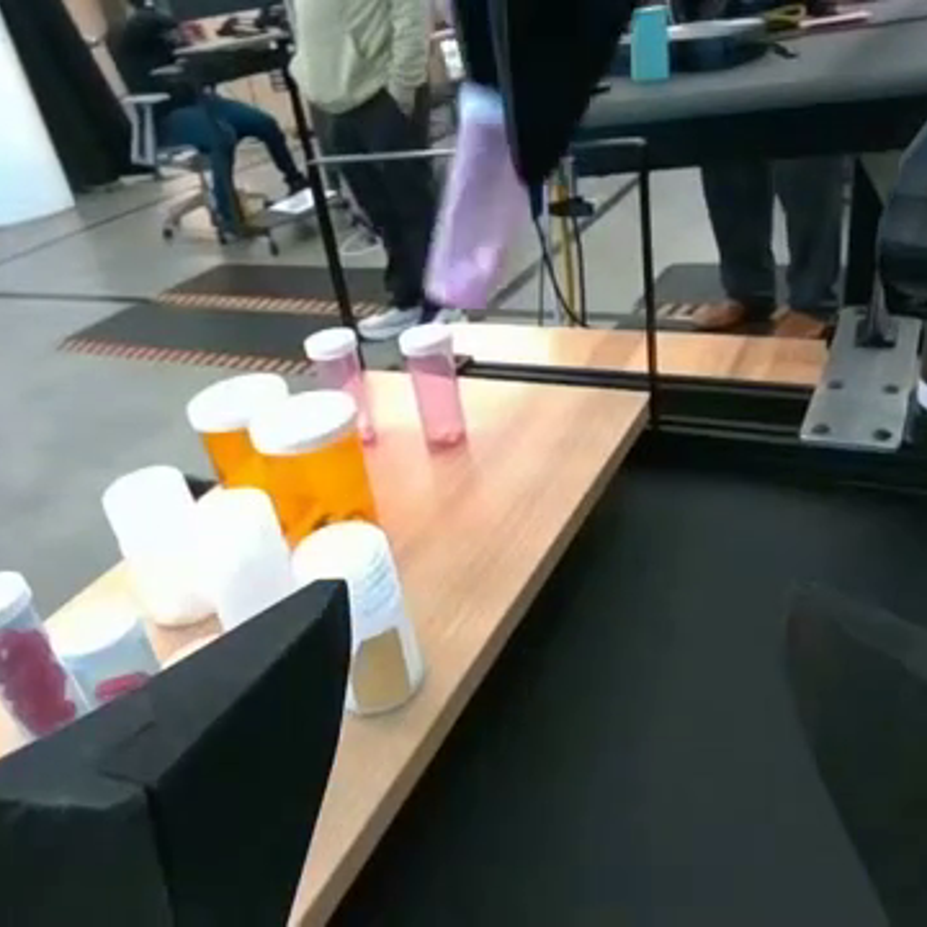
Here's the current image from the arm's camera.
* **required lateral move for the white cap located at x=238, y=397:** Left
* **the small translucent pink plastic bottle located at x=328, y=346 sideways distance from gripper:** Left: 9.7 cm
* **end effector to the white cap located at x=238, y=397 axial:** 26.8 cm
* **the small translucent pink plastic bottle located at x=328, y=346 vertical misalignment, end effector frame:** Down: 3.1 cm
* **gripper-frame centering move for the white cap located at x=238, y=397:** Left: 12.7 cm; down: 4.2 cm
